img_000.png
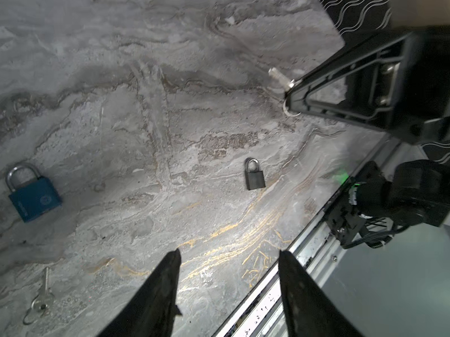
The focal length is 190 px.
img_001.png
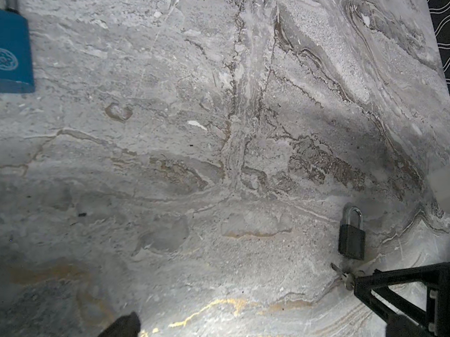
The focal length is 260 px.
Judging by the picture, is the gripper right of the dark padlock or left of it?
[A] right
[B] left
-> [B] left
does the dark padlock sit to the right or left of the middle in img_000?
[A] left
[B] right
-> [A] left
